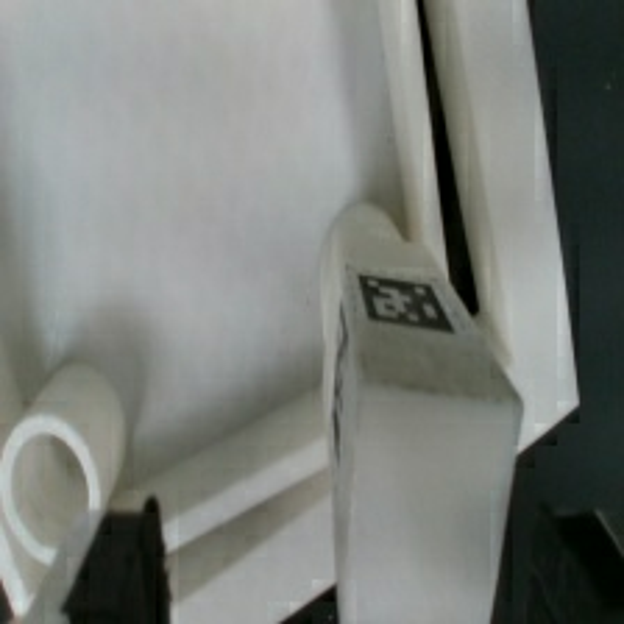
[INFO] distance the surface at (107, 380) to the surface at (98, 547) (centimetres): 10.9
[INFO] the surface at (569, 438) z distance from camera (centimetres): 19.1
[INFO] the surface at (199, 452) camera range (centimetres): 18.0
[INFO] d(the surface at (126, 129), the surface at (235, 346)) (centimetres): 5.9
[INFO] which farther the surface at (98, 547) vs the surface at (107, 380): surface at (107, 380)
